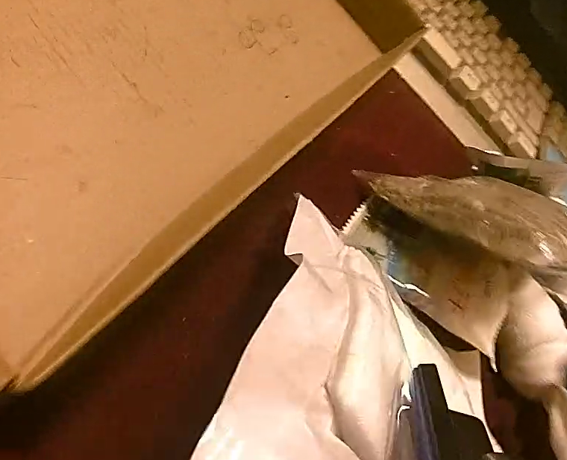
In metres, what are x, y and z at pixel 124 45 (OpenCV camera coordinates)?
(-0.068, -0.076, 0.173)

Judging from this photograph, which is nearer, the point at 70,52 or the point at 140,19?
the point at 70,52

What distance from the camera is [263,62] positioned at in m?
0.218

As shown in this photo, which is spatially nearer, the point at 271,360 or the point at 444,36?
the point at 271,360

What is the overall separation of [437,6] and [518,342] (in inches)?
10.75

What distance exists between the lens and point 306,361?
0.126 metres

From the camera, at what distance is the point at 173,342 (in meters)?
0.135

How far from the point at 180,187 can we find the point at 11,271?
67mm

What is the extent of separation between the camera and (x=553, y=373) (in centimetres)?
19.5

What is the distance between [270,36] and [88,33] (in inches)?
3.96

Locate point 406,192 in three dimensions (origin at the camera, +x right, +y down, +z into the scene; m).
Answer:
(0.056, -0.017, 0.204)

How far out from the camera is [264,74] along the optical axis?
0.702 feet

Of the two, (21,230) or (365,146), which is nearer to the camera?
(21,230)

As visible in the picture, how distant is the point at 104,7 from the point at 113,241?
10.9cm

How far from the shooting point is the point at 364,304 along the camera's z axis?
0.146m

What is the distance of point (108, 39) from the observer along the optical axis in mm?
169

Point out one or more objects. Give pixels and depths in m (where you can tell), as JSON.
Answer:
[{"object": "cardboard tray", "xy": [30, 80], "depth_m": 0.141}, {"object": "white plastic packet", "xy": [306, 423]}, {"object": "bench", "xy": [201, 303], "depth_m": 0.146}]

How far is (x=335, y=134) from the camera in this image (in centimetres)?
22.9
